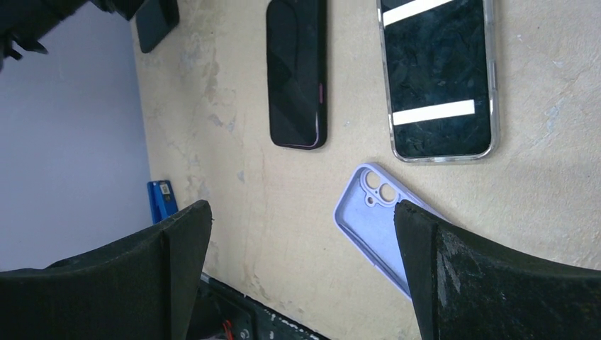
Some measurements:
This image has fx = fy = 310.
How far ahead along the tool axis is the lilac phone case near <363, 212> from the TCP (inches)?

about 2.7 in

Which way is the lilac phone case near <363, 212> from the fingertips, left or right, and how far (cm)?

right 5.5 cm

